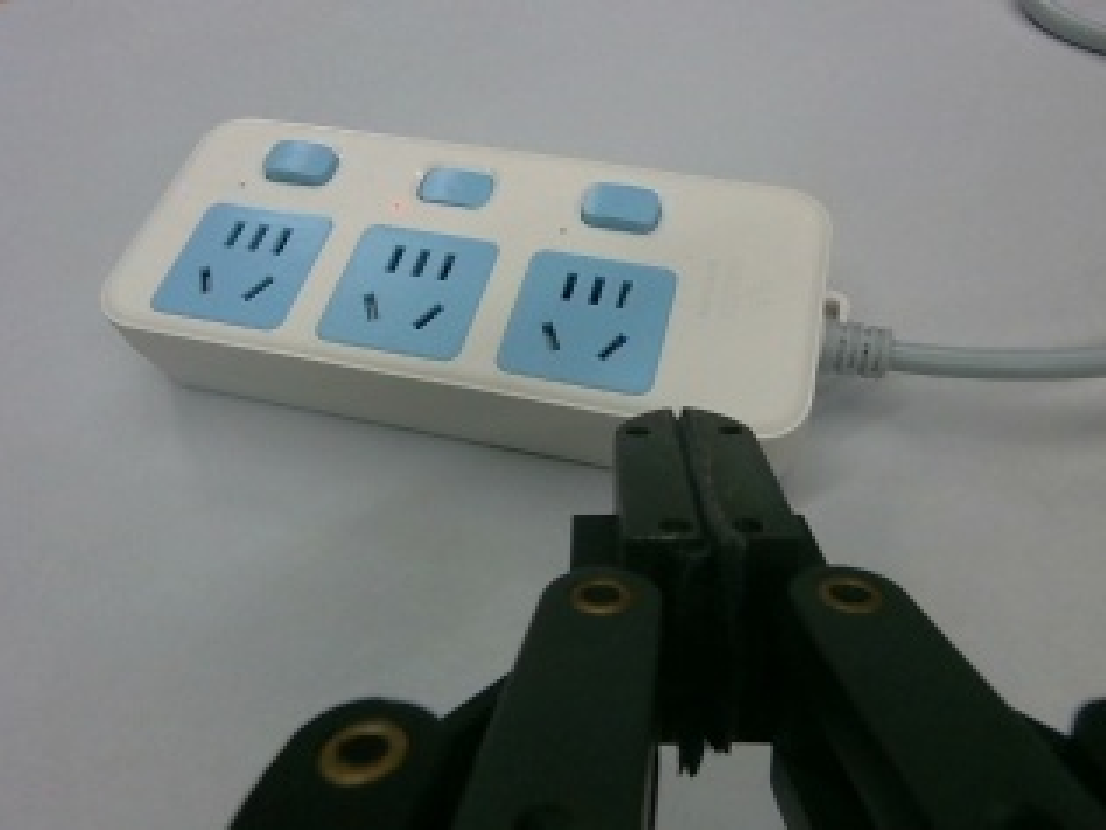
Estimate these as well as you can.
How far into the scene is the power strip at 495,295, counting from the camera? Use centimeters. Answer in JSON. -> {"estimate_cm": 17.2}
